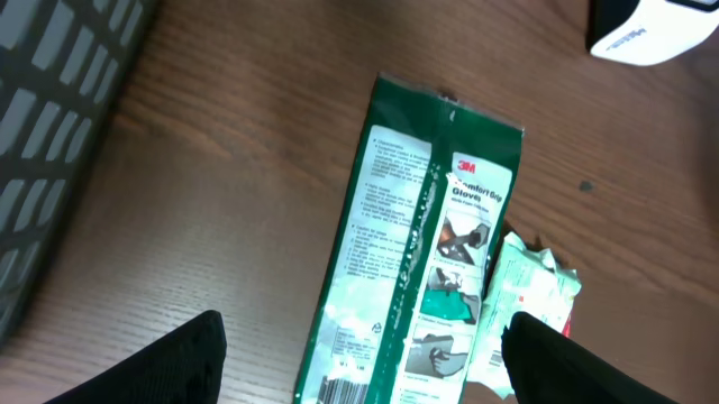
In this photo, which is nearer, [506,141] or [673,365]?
[506,141]

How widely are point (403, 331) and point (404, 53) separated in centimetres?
22.5

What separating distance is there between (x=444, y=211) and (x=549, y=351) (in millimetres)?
219

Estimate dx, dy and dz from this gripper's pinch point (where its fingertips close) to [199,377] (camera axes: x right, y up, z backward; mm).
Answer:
(-36, -6, 13)

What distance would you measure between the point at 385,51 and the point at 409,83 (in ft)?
0.106

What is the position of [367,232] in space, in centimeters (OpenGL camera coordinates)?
(0.4, -2.3, -28.4)

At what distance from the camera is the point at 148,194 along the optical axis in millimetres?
254

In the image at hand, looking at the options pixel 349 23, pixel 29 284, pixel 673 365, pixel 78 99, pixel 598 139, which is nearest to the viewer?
pixel 78 99

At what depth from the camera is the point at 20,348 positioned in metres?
0.237

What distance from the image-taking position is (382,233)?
0.285 m

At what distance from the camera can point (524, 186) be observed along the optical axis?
332mm

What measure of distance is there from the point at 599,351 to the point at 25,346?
1.553ft

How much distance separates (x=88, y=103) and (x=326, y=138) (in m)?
0.150

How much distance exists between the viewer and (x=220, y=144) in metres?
0.265

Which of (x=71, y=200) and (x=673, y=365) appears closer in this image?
(x=71, y=200)

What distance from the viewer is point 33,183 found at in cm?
17.0

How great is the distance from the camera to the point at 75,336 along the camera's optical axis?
0.801ft

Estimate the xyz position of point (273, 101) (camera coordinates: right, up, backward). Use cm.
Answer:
(-6.7, 7.6, -27.4)

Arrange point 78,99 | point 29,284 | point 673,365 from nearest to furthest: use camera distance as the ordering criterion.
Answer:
point 78,99
point 29,284
point 673,365

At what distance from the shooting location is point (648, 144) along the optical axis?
0.370 metres

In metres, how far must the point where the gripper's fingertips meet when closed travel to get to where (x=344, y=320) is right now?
0.193

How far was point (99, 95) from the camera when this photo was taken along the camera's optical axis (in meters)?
0.201

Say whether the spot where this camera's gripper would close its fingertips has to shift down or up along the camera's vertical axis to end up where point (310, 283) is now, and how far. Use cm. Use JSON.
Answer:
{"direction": "down", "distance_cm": 2.9}

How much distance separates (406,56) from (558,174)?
181mm

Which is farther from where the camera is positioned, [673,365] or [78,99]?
[673,365]

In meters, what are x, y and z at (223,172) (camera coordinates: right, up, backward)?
(-0.102, 0.022, -0.266)

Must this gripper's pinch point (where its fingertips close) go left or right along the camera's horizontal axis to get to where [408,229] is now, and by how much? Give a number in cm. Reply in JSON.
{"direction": "right", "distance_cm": 3.7}
